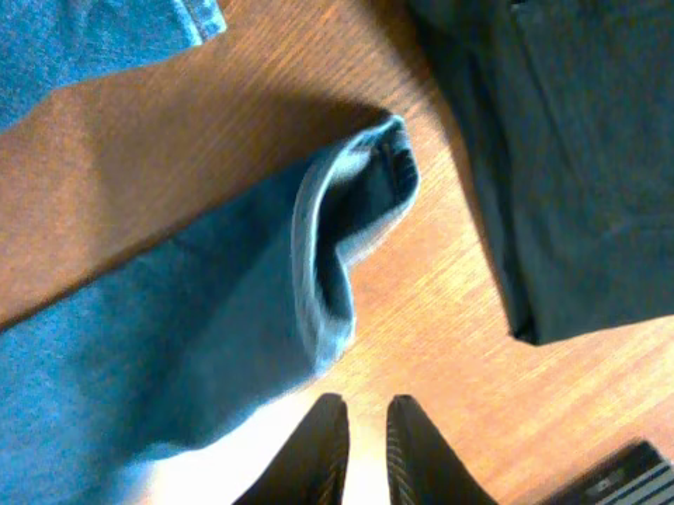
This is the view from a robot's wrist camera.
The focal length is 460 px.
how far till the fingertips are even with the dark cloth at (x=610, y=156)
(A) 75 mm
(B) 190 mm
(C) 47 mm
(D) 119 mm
D
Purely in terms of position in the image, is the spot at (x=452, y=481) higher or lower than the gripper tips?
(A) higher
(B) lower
B
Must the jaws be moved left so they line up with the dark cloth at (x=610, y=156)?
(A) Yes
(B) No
B
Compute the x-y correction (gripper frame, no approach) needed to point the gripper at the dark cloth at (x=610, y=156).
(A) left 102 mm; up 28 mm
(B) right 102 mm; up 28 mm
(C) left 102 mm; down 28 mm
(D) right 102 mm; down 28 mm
B
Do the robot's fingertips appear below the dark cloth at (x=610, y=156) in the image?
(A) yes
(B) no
A
